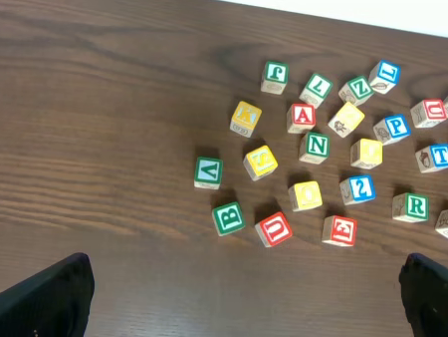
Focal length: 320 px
Asked which side of the green-framed cube located at (316, 142) the green-edged cube located at (227, 213) is on, which answer would be the truth, right or left?
A) left B) right
A
Sorting the yellow block located at (247, 113) and the green-edged cube located at (227, 213) by pixel row counted from the top, smallest first, which ends up first in the list: the yellow block located at (247, 113) or the green-edged cube located at (227, 213)?
A) the green-edged cube B) the yellow block
B
Which way would a fan aimed from the green-framed cube located at (316, 142) at the green-edged cube located at (227, 213) push the air, right or left as seen by the camera?
A) right B) left
B
If this photo were flipped upside down, would the green-edged cube located at (227, 213) appear below the green-framed cube located at (316, 142)?
A) yes B) no
B
